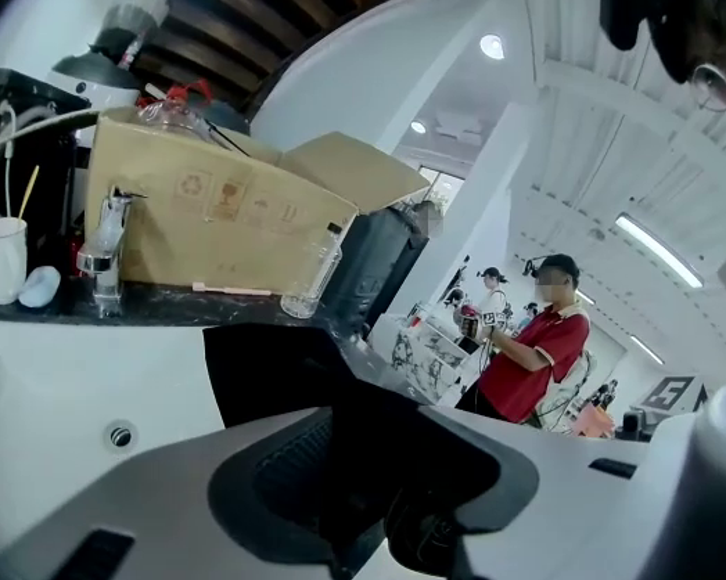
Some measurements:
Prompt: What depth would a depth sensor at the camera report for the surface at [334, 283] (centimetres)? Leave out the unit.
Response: 112.9

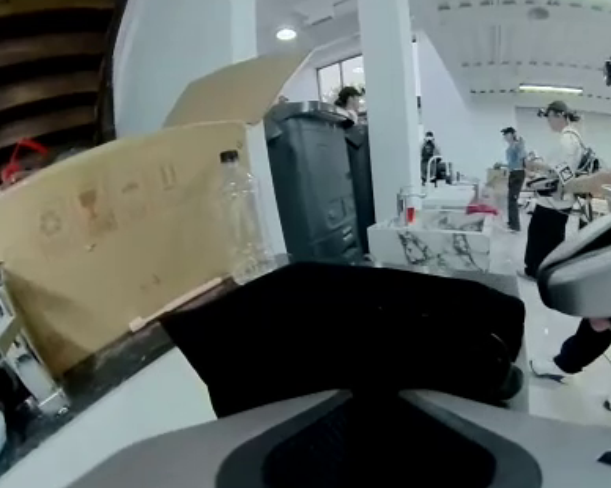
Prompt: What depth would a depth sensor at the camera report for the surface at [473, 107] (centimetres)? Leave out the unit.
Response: 359.3

